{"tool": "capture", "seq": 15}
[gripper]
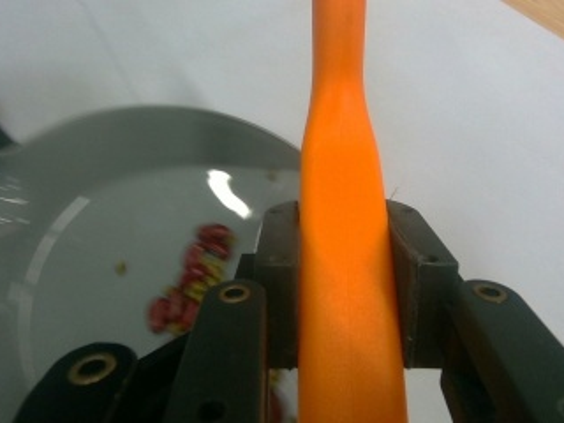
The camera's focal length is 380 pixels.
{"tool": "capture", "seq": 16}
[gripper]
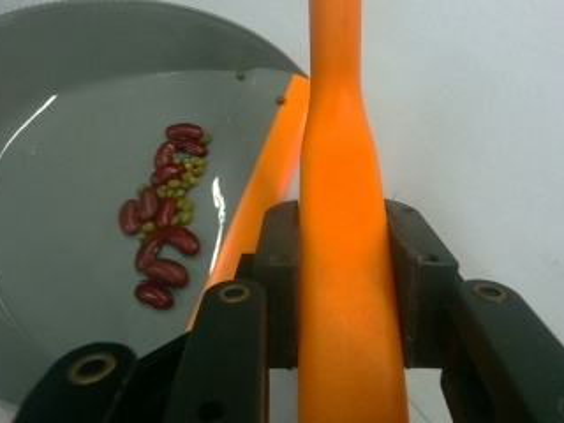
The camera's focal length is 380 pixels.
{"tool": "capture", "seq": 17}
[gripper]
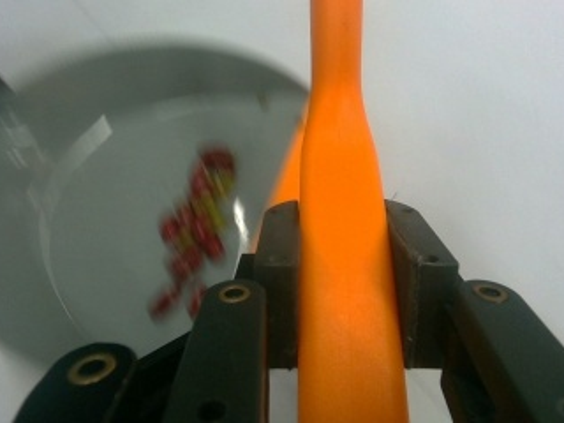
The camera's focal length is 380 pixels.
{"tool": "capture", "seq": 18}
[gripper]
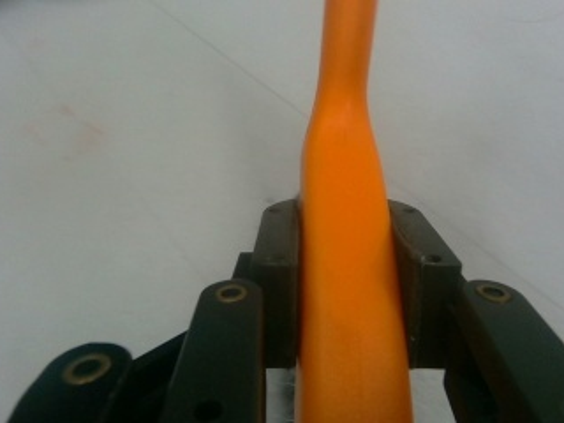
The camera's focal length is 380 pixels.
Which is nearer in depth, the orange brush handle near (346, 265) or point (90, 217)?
The orange brush handle near (346, 265), I think.

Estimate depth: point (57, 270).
Roughly 0.175 m from the viewpoint.

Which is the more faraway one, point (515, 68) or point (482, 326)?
Point (515, 68) is further away.

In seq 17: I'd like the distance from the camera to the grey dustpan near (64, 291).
That's 0.183 m.

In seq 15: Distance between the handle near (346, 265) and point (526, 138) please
Close to 0.208 m.

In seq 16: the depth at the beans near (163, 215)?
The camera is 0.168 m from the beans near (163, 215).

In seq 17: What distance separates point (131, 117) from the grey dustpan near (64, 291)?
It's about 0.109 m.

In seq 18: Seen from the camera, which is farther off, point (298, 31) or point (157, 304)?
point (298, 31)

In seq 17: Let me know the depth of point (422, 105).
0.227 m.

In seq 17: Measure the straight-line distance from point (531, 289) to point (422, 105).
Around 0.121 m.

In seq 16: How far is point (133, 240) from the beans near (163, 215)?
Roughly 0.017 m.

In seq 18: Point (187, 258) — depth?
Somewhere near 0.169 m.

